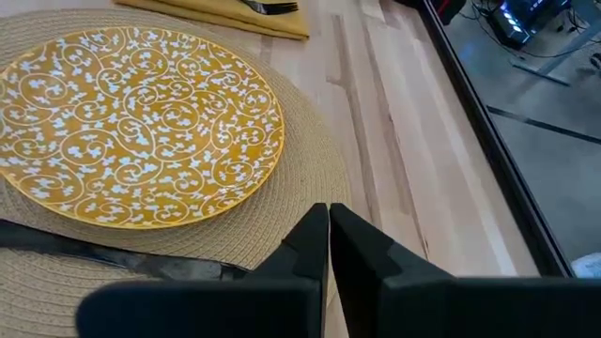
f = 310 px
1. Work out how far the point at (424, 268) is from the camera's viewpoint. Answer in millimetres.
Maybe 62 mm.
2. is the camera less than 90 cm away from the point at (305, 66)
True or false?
True.
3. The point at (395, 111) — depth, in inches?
Depth: 15.7 in.
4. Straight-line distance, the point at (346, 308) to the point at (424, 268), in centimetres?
I'd say 3.0 cm.
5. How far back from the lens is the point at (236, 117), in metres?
That's 0.280 m.
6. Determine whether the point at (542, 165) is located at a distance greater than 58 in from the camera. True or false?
True.
